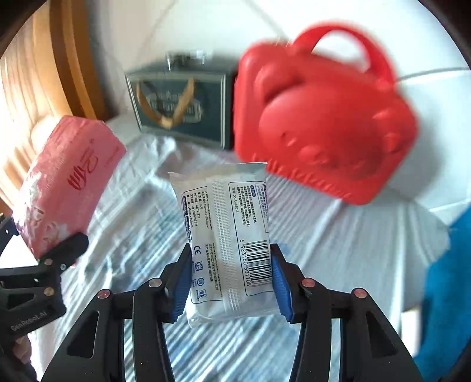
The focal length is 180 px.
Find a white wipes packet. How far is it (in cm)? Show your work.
Position in the image: (226, 235)
Opposite edges: (191, 247), (268, 237)
Span in the image = sqrt((268 - 191)**2 + (247 - 237)**2) = 78 px
Actual span ~ 4.7 cm
Distance = focal length * actual span / span in the image = 180 * 4.7 / 78 = 10.8 cm
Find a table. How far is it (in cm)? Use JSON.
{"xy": [338, 235], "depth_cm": 26.7}
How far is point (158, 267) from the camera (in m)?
0.232
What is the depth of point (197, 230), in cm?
10.8
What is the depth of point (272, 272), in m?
0.100
